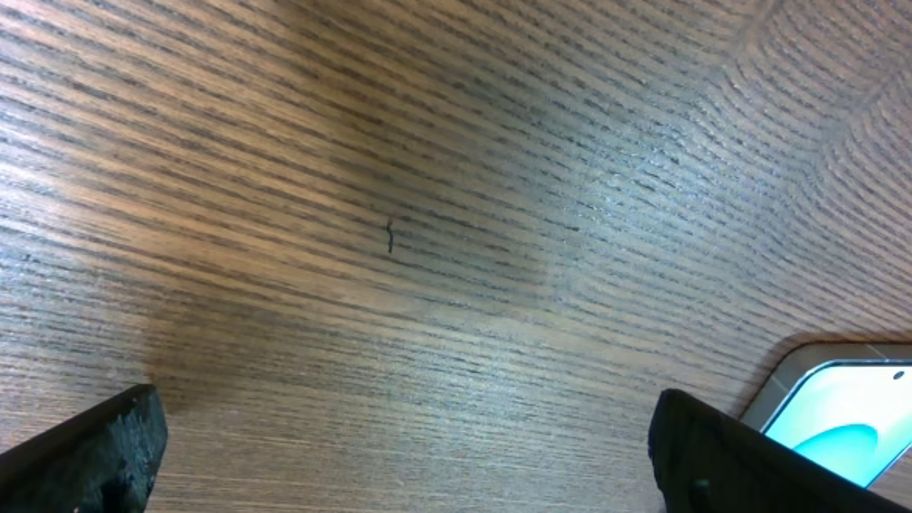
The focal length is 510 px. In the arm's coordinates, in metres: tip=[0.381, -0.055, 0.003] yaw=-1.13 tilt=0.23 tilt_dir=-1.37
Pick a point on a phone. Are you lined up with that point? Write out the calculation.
Phone: at (830, 409)
Spot straight below the gripper: (395, 359)
Error right in the image ≈ 0.125 m
Error up in the image ≈ -0.037 m
Image right, in the arm's axes = (cos(yaw), sin(yaw)) = (cos(-1.13), sin(-1.13)) = (0.427, -0.904)
Image up, in the arm's axes = (-sin(yaw), cos(yaw)) = (0.904, 0.427)
Move = error right × image right + error up × image up = 0.125 × (0.427, -0.904) + (-0.037) × (0.904, 0.427) = (0.020, -0.129) m
New position = tip + move = (0.381, -0.055) + (0.020, -0.129) = (0.401, -0.184) m
Distance to move = √(0.020² + (-0.129)²) = 0.131 m
Lined up (within 0.02 m)? 0.131 ≥ 0.02, so no
